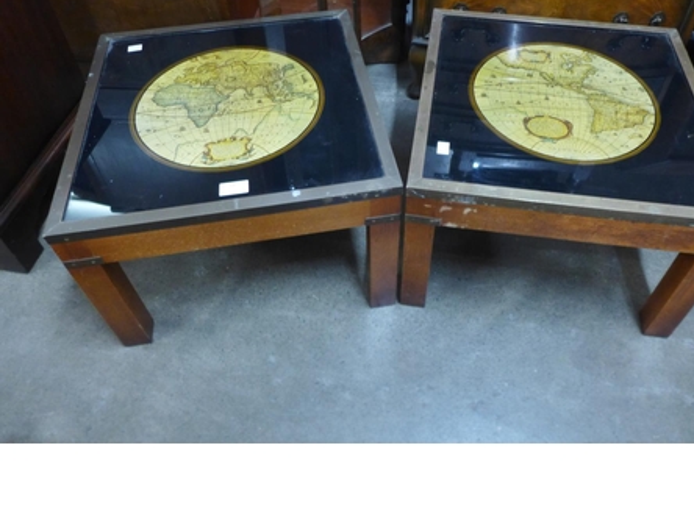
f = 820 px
Operator: Roughly how long would you say the occasional table at pixel (221, 152) is? Answer in a sentence.
Robot: My estimate is 1.7ft.
Operator: How far does the occasional table at pixel (221, 152) lie from the point of view of this shot? Answer in a sentence.
Robot: I'd estimate 4.1ft.
